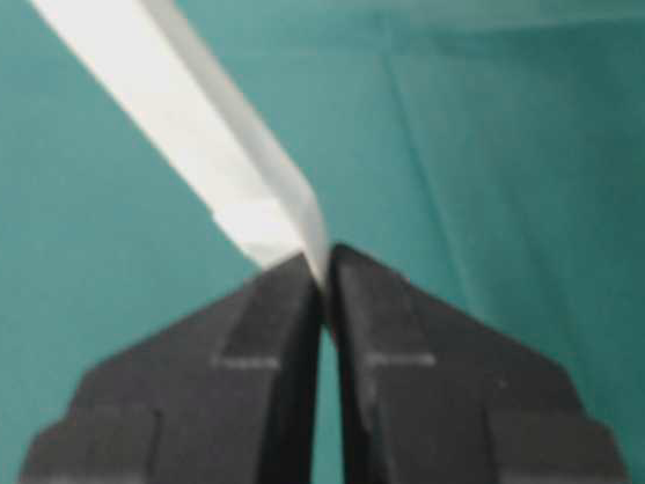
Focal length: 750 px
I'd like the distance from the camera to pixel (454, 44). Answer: 36.5 cm
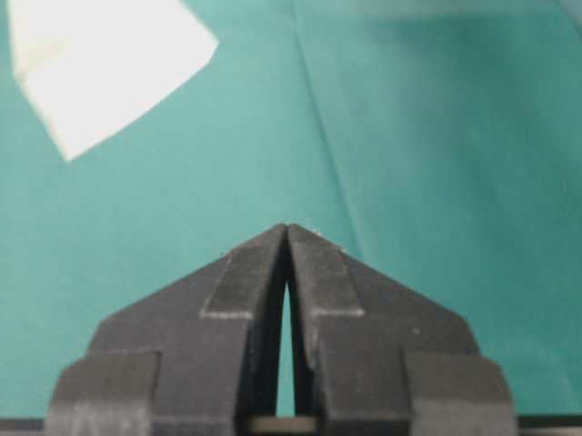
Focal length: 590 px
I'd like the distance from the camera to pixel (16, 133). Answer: 32.2 cm
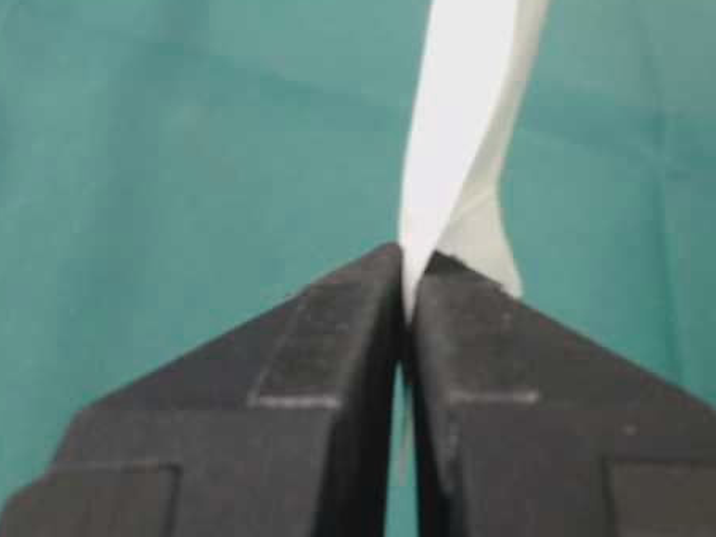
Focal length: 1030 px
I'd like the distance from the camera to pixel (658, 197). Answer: 37.1 cm
